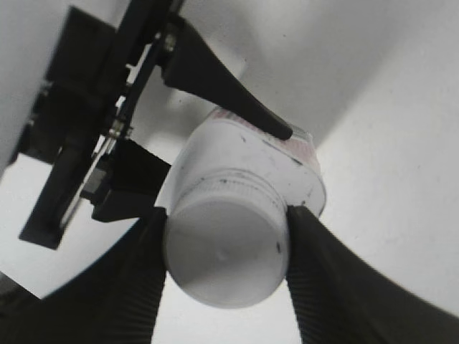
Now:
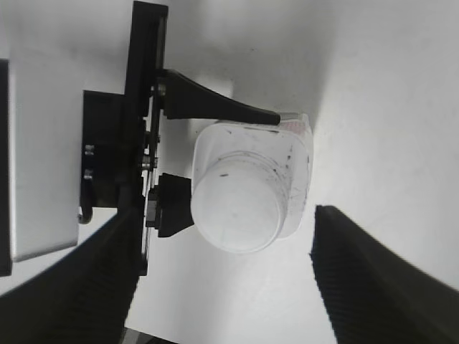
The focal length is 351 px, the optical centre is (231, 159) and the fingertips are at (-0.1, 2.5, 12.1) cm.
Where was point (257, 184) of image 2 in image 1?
[264, 231]
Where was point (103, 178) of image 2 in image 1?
[49, 130]
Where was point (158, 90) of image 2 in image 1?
[164, 41]
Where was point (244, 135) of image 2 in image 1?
[260, 152]
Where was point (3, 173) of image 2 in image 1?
out of view
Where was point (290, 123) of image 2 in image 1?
[300, 144]
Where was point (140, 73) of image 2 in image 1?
[149, 10]
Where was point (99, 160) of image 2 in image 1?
[52, 105]
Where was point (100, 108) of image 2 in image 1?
[83, 36]
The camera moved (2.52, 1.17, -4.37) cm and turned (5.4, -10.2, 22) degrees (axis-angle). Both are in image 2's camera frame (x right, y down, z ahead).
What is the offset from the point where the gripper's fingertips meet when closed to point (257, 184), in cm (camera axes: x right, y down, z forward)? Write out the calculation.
Match in image 1: (264, 231)
Lens distortion: small
Without the rotation = (264, 231) rotated by (-5.4, 10.2, -22) degrees = (362, 238)
Shift in x = 362 − 257 = 105 px
Pixels from centre = 362 − 231 = 131 px
Depth = (focal length × move right − pixels from centre × move ahead) / shift = (351 × 2.52 − 131 × (-4.37)) / 105 = (884.52 − (-572.47)) / 105 = 1456.99 / 105 = 13.9 cm
Right of the camera = (x − centre x) × depth / focal length = (257 − 231) × 13.9 / 351 = 1.0 cm
Down from the camera = (y − centre y) × depth / focal length = (184 − 159) × 13.9 / 351 = 1.0 cm
From the fingertips = (right, down, depth) − fingertips = (1.0, 1.0, 13.9) − (-0.1, 2.5, 12.1) = (1.1, -1.5, 1.8) cm
Between the fingers? no
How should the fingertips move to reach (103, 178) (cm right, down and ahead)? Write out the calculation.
Match in image 1: (49, 130)
Lens distortion: small
Without the rotation = (49, 130) rotated by (-5.4, 10.2, -22) degrees = (129, 218)
Shift in y = 218 − 178 = 40 px
Pixels from centre = 218 − 159 = 59 px
Depth = (focal length × move down − pixels from centre × move ahead) / shift = (351 × 1.17 − 59 × (-4.37)) / 40 = (410.67 − (-257.83)) / 40 = 668.5 / 40 = 16.7 cm
Right of the camera = (x − centre x) × depth / focal length = (103 − 231) × 16.7 / 351 = -6.1 cm
Down from the camera = (y − centre y) × depth / focal length = (178 − 159) × 16.7 / 351 = 0.9 cm
From the fingertips = (right, down, depth) − fingertips = (-6.1, 0.9, 16.7) − (-0.1, 2.5, 12.1) = (-6.0, -1.6, 4.6) cm
Between the fingers? no
